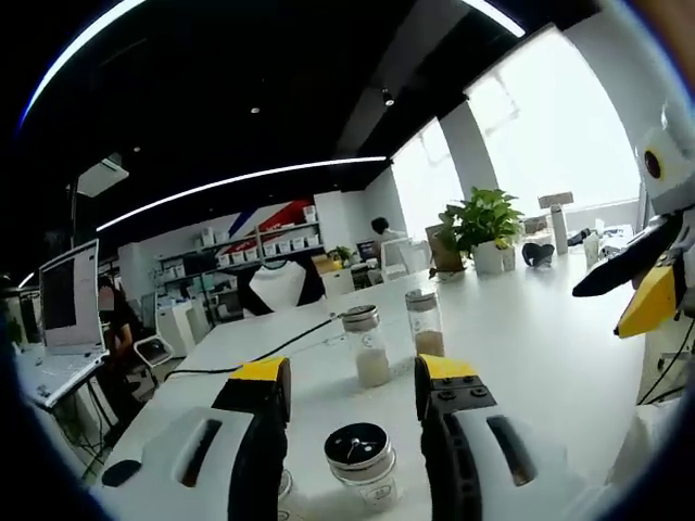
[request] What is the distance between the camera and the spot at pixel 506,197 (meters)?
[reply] 0.757 m.
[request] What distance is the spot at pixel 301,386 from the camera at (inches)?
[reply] 13.4 in.
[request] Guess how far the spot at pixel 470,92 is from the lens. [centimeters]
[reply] 204.2 cm.
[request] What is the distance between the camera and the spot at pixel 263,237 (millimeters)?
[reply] 4801 mm.
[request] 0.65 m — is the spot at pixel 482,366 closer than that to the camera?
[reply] Yes.
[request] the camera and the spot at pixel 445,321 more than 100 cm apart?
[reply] No.
